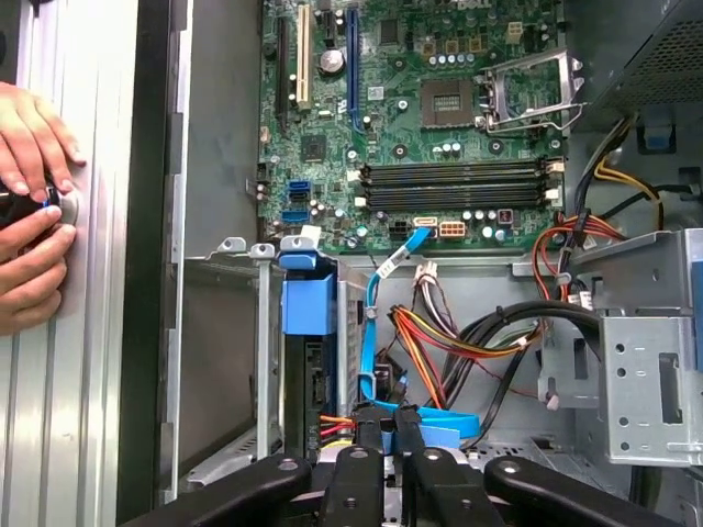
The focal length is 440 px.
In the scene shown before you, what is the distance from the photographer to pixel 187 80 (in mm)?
220

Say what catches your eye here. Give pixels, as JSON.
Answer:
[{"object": "thin blue cable", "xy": [368, 331]}]

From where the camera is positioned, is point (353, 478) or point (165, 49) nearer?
point (353, 478)

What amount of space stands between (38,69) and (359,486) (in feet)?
1.733

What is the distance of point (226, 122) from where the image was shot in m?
0.321

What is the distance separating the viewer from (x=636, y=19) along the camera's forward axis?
23.4 centimetres

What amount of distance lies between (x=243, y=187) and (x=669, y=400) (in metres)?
0.299

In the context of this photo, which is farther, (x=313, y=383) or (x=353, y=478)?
(x=313, y=383)

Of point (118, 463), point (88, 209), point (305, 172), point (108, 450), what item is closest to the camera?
point (118, 463)

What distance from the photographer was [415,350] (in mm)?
285

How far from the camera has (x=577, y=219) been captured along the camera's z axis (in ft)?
0.965

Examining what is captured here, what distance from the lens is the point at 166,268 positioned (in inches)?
8.31

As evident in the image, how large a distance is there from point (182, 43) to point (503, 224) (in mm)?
244

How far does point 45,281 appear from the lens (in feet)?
1.268

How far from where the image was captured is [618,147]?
33.5cm

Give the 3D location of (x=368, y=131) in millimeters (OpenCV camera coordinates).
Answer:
(14, -114, 359)

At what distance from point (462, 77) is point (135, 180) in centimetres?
26.4

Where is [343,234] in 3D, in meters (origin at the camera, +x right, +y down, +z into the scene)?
(-0.007, -0.028, 0.355)
